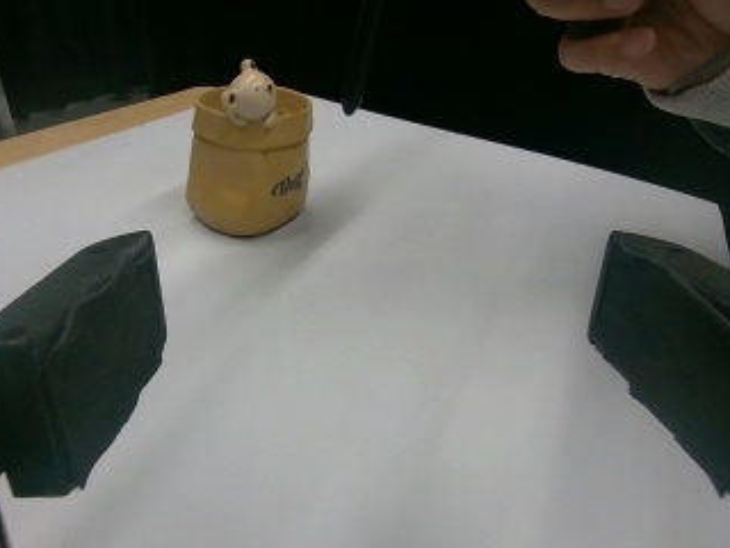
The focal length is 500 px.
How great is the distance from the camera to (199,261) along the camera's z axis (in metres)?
0.297

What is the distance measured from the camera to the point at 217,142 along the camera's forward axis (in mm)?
291

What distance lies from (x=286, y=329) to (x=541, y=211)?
0.257 meters

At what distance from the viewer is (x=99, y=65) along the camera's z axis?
2.151 metres

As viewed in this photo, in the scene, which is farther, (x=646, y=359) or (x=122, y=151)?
(x=122, y=151)

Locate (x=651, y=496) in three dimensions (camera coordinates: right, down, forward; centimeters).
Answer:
(11.4, 8.9, 20.2)

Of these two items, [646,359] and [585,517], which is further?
[585,517]

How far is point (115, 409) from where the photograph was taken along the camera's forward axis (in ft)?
0.242

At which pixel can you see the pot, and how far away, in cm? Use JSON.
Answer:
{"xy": [247, 172], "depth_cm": 29.8}

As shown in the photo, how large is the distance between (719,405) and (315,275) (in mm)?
243

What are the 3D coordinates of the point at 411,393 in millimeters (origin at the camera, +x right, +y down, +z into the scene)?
(21, 56, 232)

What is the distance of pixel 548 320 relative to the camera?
29.2 cm

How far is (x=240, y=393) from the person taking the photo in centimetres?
21.9

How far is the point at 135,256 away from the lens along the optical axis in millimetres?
80

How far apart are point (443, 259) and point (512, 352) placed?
0.090 metres

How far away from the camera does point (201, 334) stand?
0.246 metres

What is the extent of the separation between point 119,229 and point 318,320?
0.500 ft

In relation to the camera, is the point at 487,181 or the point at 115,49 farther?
the point at 115,49
